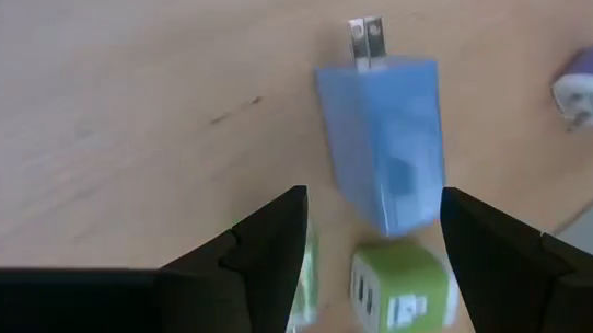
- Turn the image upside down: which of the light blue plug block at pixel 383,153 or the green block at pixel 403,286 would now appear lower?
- the light blue plug block
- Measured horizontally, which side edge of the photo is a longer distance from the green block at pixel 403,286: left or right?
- left
